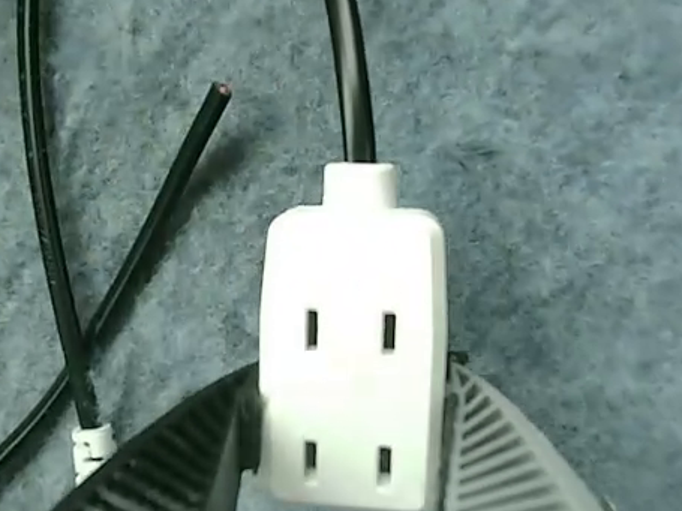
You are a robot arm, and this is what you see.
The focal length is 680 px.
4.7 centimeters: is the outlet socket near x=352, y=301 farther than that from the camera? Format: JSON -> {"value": true}
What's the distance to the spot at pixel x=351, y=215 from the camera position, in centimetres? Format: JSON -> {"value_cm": 10.7}
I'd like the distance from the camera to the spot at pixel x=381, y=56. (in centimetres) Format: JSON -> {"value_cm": 13.8}
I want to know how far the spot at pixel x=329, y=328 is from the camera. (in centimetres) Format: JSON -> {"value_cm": 10.7}
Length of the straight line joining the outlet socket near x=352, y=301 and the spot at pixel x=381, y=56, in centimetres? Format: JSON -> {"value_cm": 5.7}
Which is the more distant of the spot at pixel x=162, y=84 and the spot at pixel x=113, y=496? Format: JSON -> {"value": "spot at pixel x=162, y=84"}
